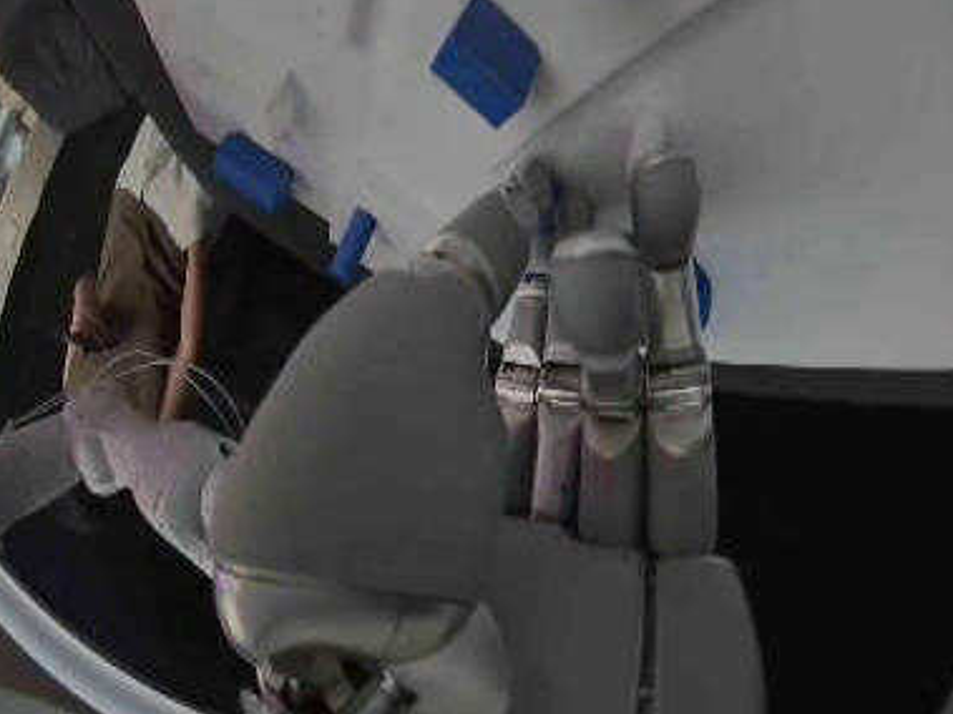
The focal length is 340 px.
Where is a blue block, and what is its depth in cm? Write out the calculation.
Location: (489, 61)
Edges: (453, 27), (527, 95)
Span in the image = √((527 - 453)² + (95 - 27)²) = 100 px
True span ≈ 2.0 cm
Distance from the camera = focal length · true span / span in the image = 340 · 2.0 / 100 = 6.8 cm
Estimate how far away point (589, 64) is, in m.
0.068
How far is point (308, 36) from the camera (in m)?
0.109
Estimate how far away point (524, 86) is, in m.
0.068
